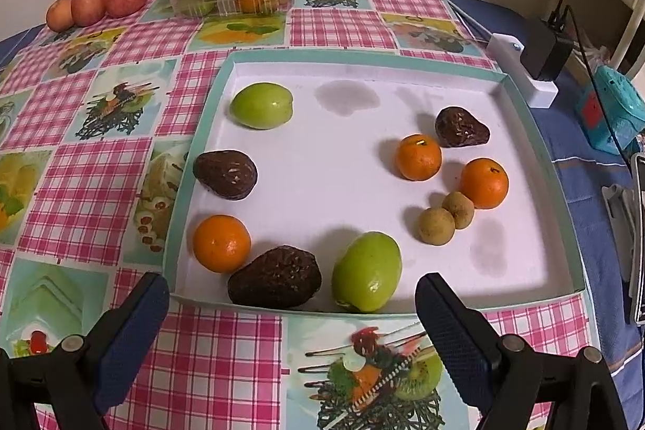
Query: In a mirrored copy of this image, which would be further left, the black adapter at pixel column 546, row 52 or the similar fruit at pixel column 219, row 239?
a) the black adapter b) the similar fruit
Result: a) the black adapter
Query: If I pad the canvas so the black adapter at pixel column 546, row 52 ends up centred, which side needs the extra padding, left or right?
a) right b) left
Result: a) right
